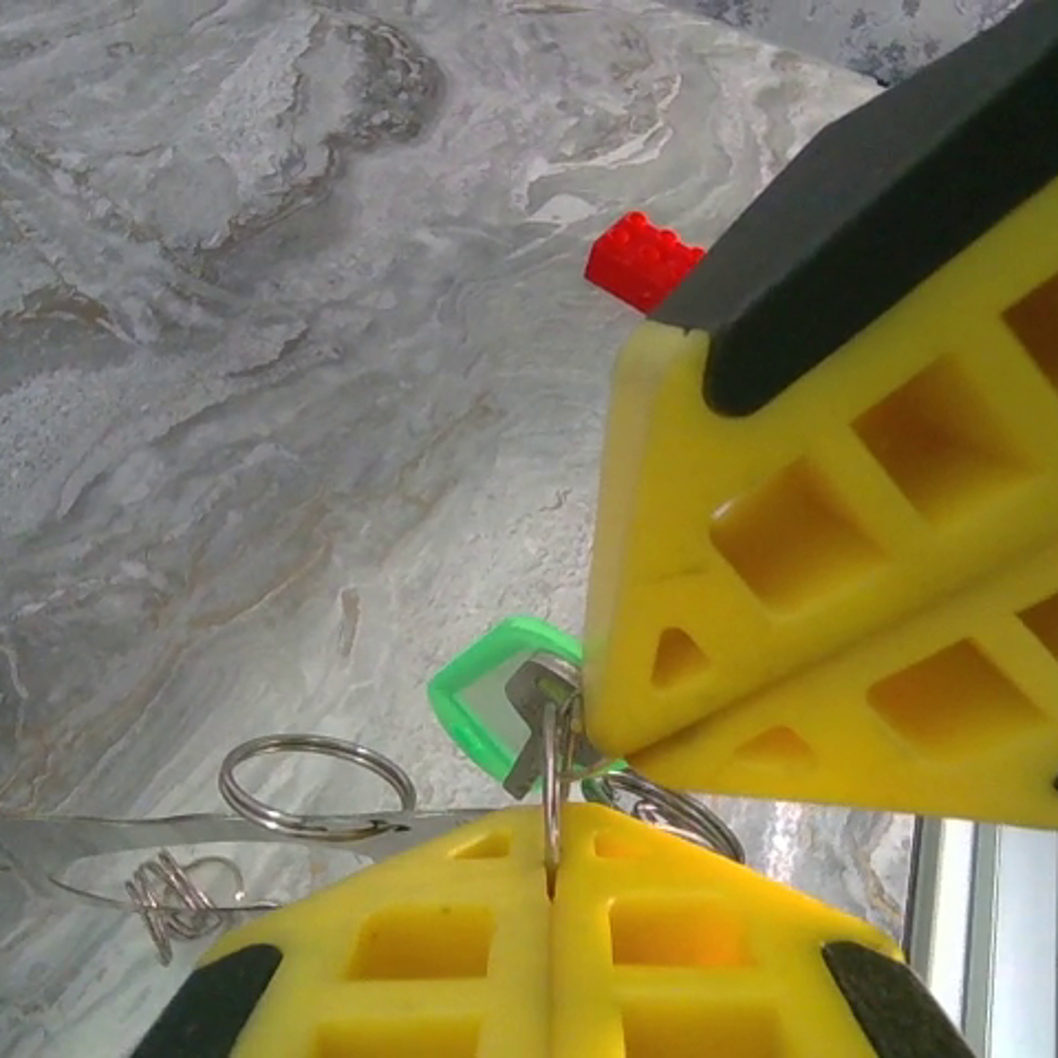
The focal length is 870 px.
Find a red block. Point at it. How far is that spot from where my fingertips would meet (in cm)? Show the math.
Where the fingertips would meet: at (545, 855), depth ≈ 9.3 cm
Red block: at (638, 263), depth ≈ 37.6 cm
Forward = object depth - fingertip depth = 37.6 - 9.3 = 28.3 cm
Right of the fingertips ≈ 4.4 cm
Down from the fingertips ≈ -15.1 cm
Straight-line distance = sqrt(forward^2 + right^2 + down^2) = sqrt(28.3^2 + 4.4^2 + (-15.1)^2) = 32.4 cm
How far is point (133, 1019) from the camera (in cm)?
21.6
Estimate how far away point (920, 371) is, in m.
0.06
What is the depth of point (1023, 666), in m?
0.06
